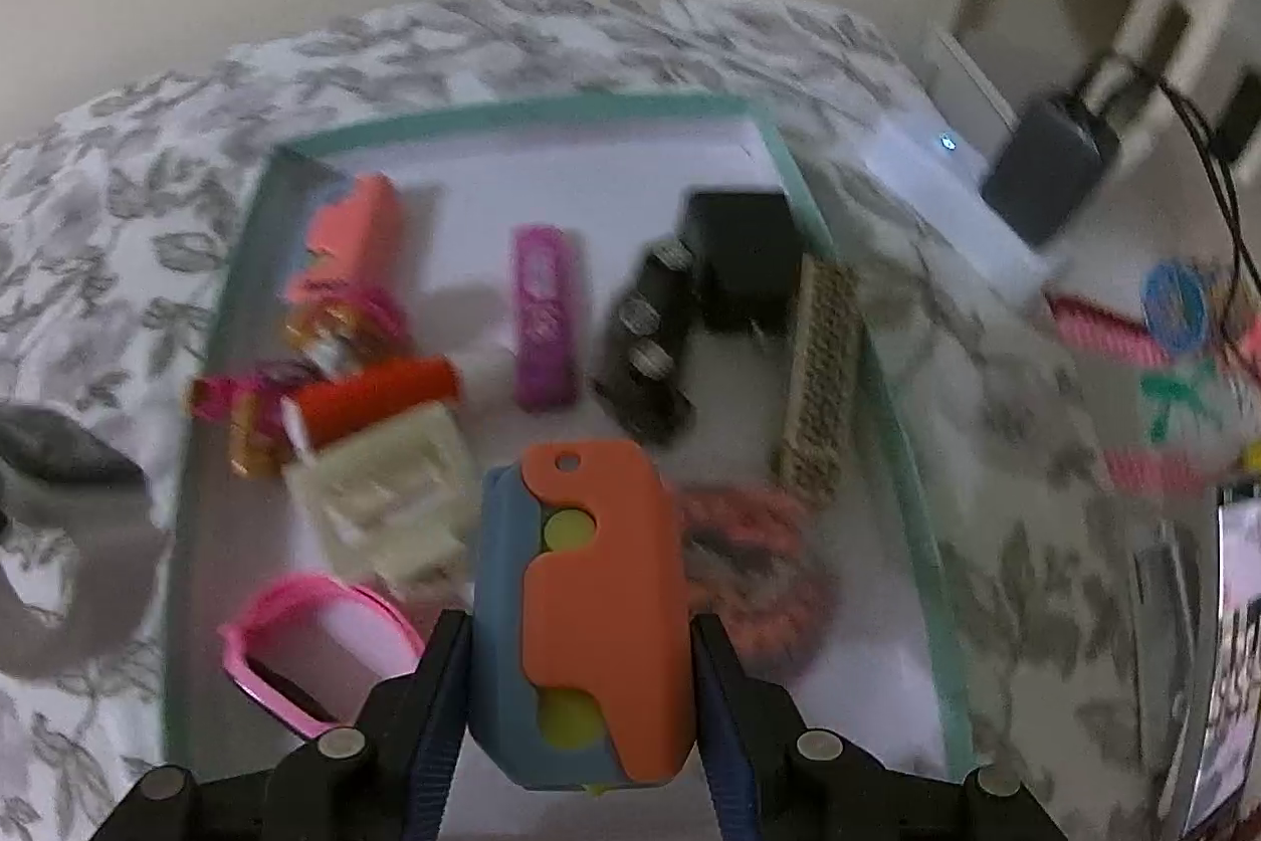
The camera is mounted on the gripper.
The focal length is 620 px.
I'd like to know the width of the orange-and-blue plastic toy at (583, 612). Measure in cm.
A grasp on the orange-and-blue plastic toy at (583, 612) requires a jaw opening of about 4.0 centimetres.
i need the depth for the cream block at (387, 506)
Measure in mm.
The distance between the lens and the cream block at (387, 506) is 170 millimetres.
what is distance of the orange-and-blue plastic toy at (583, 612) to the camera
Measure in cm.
Along the camera's viewing axis, the orange-and-blue plastic toy at (583, 612) is 10.8 centimetres out.
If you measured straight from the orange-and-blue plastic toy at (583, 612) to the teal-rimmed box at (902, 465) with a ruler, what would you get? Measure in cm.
A string stretched from the orange-and-blue plastic toy at (583, 612) to the teal-rimmed box at (902, 465) would measure 12.6 centimetres.
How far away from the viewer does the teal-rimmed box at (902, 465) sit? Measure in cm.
From the lens, the teal-rimmed box at (902, 465) is about 17.6 centimetres away.
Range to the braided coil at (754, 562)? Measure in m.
The braided coil at (754, 562) appears at a camera distance of 0.161 metres.
